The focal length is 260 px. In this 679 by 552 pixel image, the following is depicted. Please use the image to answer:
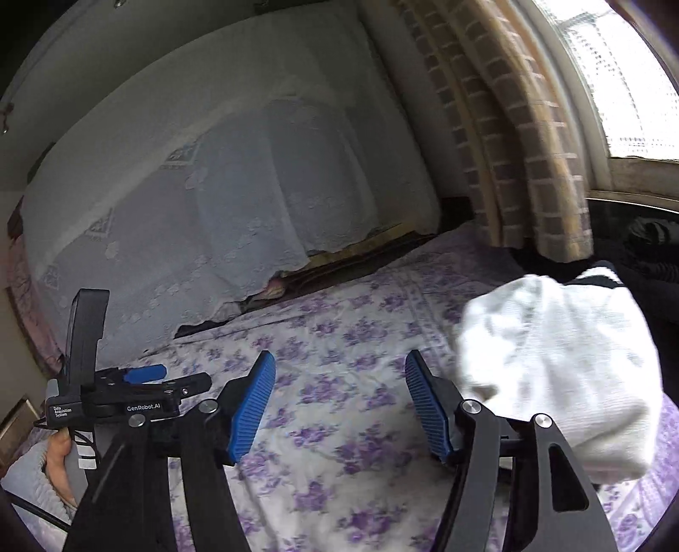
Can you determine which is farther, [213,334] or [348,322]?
[213,334]

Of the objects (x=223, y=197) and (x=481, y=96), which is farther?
(x=223, y=197)

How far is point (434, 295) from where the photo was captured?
518mm

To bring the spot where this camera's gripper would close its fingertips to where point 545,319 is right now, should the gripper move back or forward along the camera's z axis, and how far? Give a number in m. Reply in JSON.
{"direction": "forward", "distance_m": 0.044}

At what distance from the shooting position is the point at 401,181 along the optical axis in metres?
0.741

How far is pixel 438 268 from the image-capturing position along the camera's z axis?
22.07 inches

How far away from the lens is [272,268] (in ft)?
2.494

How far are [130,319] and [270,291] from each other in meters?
0.615

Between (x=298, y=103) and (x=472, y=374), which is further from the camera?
(x=298, y=103)

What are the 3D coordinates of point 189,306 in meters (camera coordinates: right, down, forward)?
(-0.534, 0.061, 0.810)

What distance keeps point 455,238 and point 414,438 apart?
1.652ft

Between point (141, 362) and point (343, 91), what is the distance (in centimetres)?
114.2

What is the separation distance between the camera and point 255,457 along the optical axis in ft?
0.947

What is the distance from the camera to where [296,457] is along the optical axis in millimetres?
274

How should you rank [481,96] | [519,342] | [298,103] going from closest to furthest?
[519,342] → [481,96] → [298,103]

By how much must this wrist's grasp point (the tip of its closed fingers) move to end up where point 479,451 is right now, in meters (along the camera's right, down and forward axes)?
(0.037, 0.009, -0.074)

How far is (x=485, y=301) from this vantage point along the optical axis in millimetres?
250

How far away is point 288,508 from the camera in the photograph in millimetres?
206

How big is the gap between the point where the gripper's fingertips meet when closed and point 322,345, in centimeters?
40.1

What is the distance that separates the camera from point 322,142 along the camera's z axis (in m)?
0.683

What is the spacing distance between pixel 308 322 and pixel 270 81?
75.0cm

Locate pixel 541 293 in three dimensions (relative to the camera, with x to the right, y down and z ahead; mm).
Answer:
(195, 4, 201)

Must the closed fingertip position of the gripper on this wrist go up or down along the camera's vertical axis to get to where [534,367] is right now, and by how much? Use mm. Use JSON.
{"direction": "down", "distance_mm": 22}

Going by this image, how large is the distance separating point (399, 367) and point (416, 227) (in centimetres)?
51.4

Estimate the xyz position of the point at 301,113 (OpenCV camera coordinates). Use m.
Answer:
(-0.121, -0.530, 0.653)

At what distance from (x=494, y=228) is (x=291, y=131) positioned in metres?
0.607

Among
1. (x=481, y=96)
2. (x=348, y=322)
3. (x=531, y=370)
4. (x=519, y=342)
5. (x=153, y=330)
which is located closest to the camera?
(x=531, y=370)
